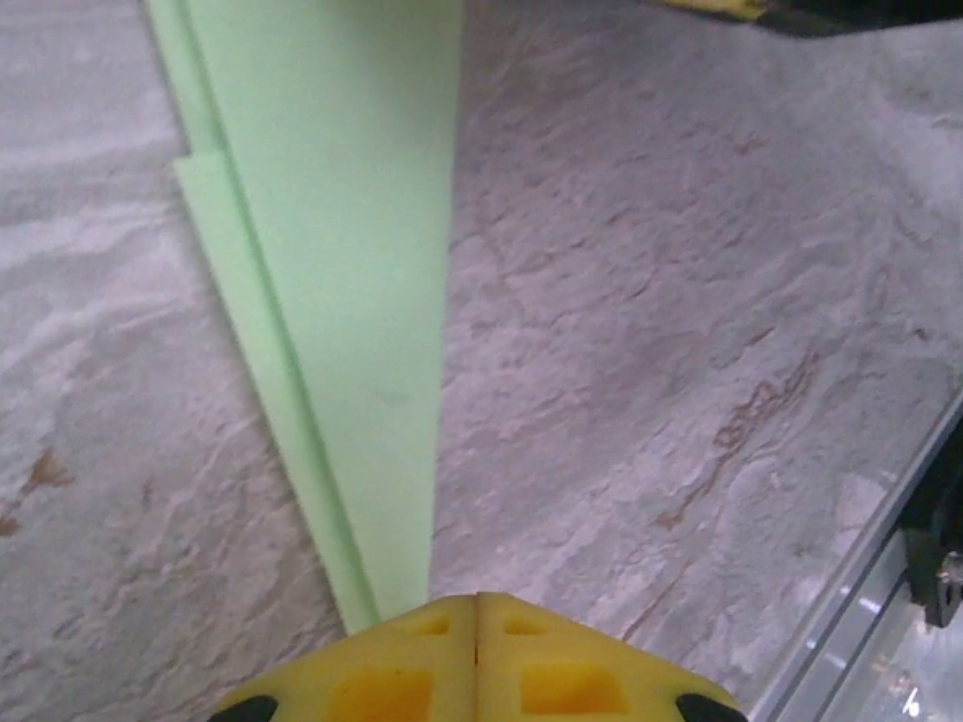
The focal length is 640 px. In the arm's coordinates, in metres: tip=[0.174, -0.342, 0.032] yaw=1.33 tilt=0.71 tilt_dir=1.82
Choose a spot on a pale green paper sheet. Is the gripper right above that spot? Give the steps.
Pale green paper sheet: at (316, 104)
Where the gripper would land: (404, 585)
Gap right in the picture ≈ -0.014 m
Gap up in the picture ≈ 0.075 m
Picture right, in the arm's axes = (cos(yaw), sin(yaw)) = (cos(1.33), sin(1.33)) = (0.238, 0.971)
Picture up, in the arm's axes = (-sin(yaw), cos(yaw)) = (-0.971, 0.238)
Move = gap right * picture right + gap up * picture up = -0.014 * (0.238, 0.971) + 0.075 * (-0.971, 0.238) = (-0.076, 0.004) m
Goal = tip + move = (0.174, -0.342) + (-0.076, 0.004) = (0.098, -0.338) m
Length of the move = sqrt((-0.076)^2 + 0.004^2) = 0.076 m
Lined up (within 0.02 m)? 0.076 >= 0.02, so no
